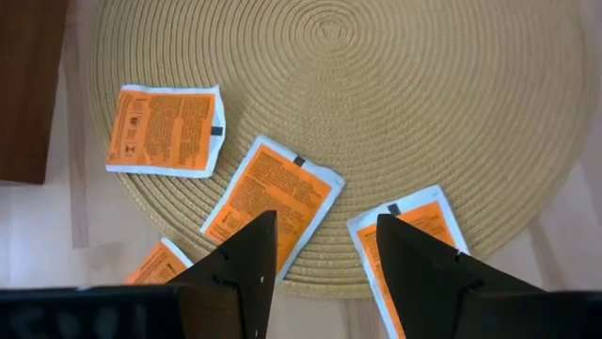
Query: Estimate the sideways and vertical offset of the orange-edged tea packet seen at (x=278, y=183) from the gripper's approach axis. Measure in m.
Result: 0.027 meters to the left / 0.021 meters down.
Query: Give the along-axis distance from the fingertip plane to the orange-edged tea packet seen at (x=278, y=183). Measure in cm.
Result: 9.3 centimeters.
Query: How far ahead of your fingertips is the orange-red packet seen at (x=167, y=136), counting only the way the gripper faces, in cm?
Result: 11.1 centimeters.
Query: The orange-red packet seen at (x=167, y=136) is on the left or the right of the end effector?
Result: Left.
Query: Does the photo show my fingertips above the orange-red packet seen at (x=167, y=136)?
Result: No.
